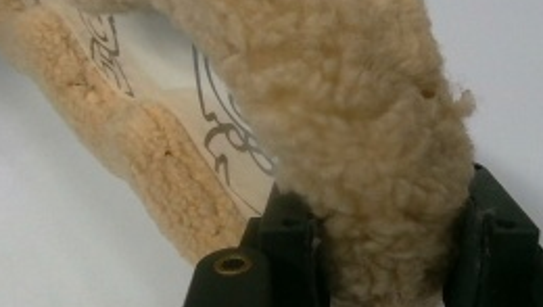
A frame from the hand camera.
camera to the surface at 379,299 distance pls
approx. 0.083 m

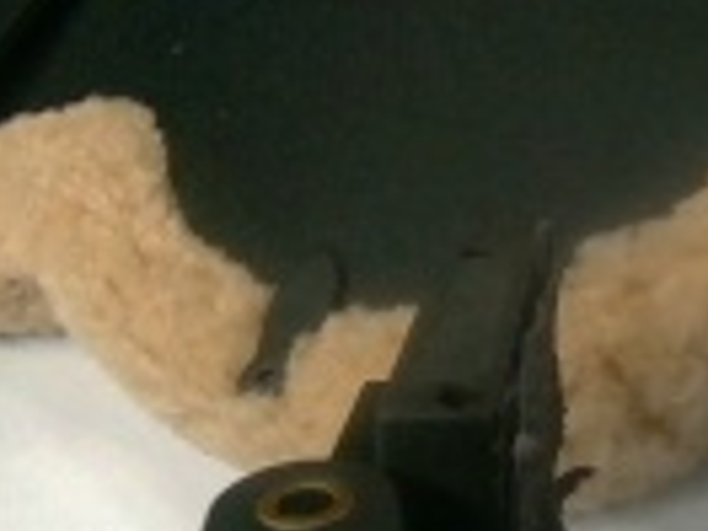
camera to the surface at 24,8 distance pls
approx. 0.193 m

